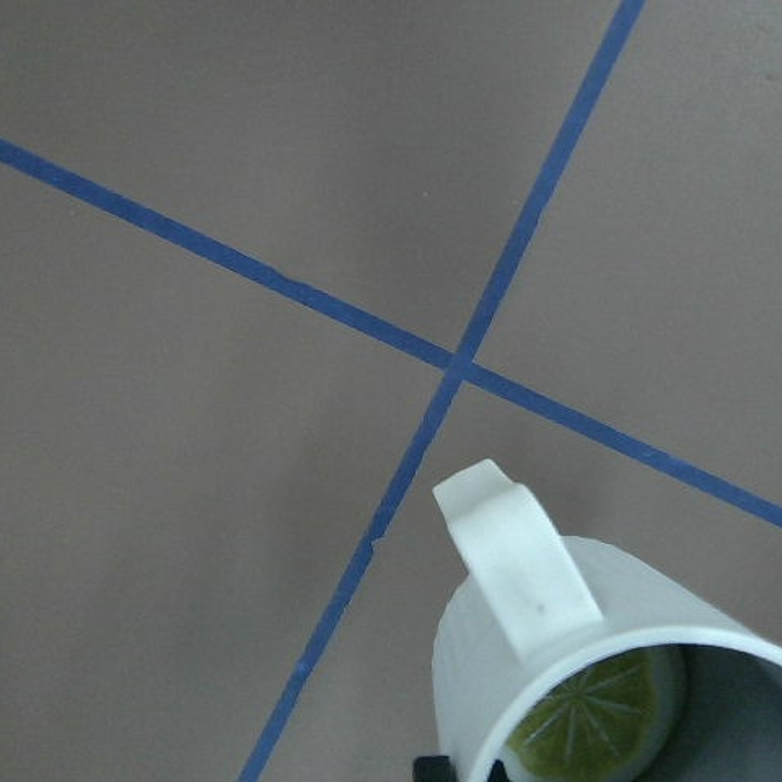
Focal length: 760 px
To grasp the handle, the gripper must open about 21 millimeters.
